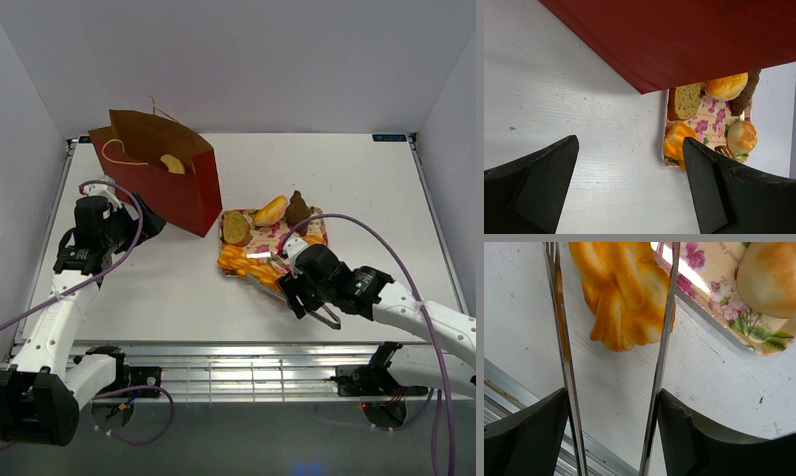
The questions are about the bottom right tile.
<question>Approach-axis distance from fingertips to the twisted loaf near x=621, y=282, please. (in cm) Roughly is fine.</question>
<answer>Roughly 7 centimeters.</answer>
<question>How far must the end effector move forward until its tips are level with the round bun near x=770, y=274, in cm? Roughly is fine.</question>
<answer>Close to 7 centimeters.</answer>
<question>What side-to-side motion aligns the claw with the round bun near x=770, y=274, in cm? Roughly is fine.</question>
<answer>About 11 centimeters to the right, I think.</answer>
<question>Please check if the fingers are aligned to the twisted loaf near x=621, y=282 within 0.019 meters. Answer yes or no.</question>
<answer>no</answer>
